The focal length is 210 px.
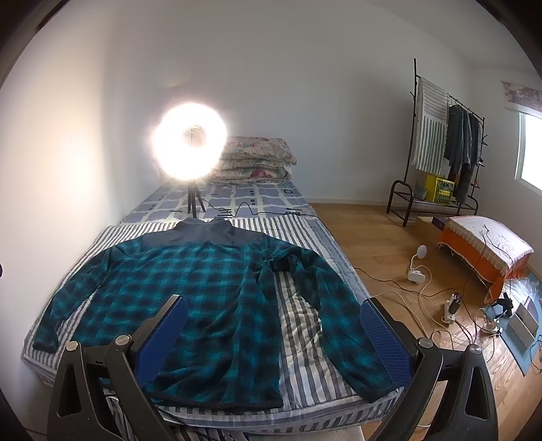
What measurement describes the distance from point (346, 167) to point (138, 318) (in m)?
1.986

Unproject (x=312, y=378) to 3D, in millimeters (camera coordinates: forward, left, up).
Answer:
(303, -71, -254)

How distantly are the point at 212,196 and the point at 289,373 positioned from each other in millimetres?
1040

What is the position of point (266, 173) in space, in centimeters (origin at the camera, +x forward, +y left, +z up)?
(140.7, 4.0, 42.5)

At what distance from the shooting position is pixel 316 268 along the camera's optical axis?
537mm

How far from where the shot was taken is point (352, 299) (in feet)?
1.498

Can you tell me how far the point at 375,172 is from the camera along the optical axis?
74.68 inches

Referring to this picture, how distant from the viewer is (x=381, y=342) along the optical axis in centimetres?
8.1

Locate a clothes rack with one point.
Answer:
(410, 131)

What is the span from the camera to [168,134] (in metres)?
0.699

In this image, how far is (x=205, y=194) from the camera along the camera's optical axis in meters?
1.196

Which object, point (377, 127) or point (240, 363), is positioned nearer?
point (240, 363)

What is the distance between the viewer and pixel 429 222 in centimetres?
147.0

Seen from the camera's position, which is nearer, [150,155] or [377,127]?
[150,155]

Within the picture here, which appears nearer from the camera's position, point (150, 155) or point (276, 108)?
point (150, 155)

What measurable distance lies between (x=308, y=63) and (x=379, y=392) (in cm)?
206.7

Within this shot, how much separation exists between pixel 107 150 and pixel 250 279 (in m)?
0.891

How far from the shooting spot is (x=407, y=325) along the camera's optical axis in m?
0.741
